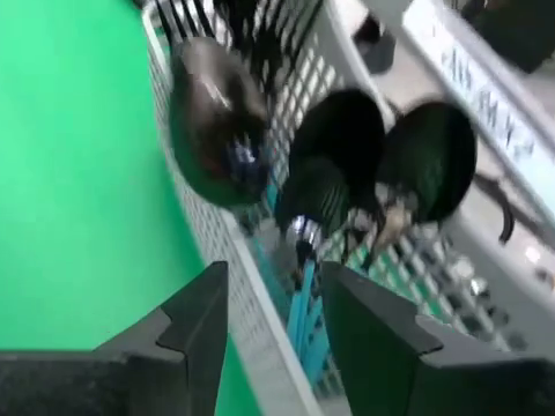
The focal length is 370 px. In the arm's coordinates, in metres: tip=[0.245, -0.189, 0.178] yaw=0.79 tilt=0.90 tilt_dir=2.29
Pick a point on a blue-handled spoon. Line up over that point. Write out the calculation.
Blue-handled spoon: pixel (309, 250)
Spot straight below the gripper: (255, 318)
Offset right in the image ≈ 0.021 m
Offset up in the image ≈ 0.026 m
Image right, in the arm's axes = (cos(yaw), sin(yaw)) = (cos(0.79), sin(0.79)) = (0.704, 0.710)
Image up, in the arm's axes = (-sin(yaw), cos(yaw)) = (-0.710, 0.704)
Move = offset right × image right + offset up × image up = 0.021 × (0.704, 0.710) + 0.026 × (-0.710, 0.704) = (-0.004, 0.033) m
New position = tip + move = (0.245, -0.189) + (-0.004, 0.033) = (0.241, -0.156) m
Length of the move = √((-0.004)² + 0.033²) = 0.033 m
Already lined up (within 0.02 m)? 0.033 ≥ 0.02, so no
